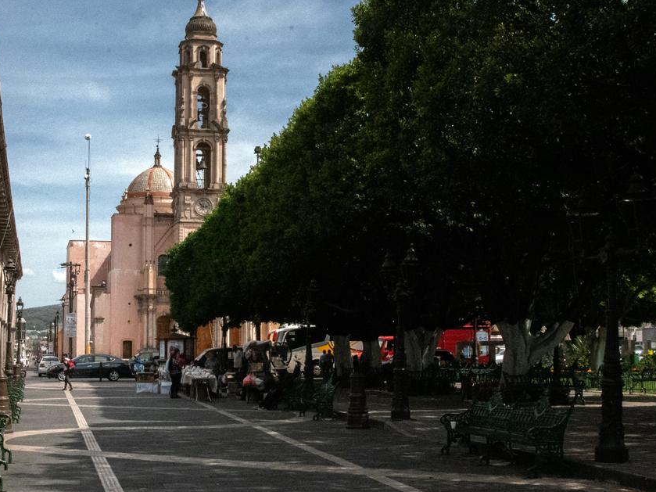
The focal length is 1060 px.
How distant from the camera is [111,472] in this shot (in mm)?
12985

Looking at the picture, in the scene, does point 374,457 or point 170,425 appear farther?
point 170,425

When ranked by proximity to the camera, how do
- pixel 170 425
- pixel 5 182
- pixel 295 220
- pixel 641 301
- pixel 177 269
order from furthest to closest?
pixel 177 269, pixel 641 301, pixel 295 220, pixel 5 182, pixel 170 425

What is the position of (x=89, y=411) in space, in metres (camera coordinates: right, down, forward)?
(-6.07, 4.22, 26.49)

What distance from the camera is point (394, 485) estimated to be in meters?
12.0

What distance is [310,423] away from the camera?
74.4 ft

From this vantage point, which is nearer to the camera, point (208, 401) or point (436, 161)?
point (436, 161)

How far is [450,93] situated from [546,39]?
2398 mm

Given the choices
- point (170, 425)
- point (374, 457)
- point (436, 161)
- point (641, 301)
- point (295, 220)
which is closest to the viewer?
point (374, 457)

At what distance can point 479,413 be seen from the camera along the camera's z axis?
15.2 m

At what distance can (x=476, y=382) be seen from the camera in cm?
3189

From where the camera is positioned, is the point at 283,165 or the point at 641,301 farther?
the point at 641,301

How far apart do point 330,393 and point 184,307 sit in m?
50.9

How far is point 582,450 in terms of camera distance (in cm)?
1554

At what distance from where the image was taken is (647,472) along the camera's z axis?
505 inches

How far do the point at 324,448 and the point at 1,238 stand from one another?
22746 millimetres

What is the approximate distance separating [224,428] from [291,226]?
39.9ft

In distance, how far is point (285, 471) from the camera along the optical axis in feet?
44.1

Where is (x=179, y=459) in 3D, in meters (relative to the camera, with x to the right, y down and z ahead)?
(-2.08, 3.00, 14.68)

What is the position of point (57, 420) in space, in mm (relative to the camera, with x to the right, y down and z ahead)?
(-5940, 3835, 22792)

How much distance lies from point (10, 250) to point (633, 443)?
3244 cm

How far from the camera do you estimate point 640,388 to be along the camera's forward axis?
3699cm

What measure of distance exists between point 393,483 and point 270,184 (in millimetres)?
26369
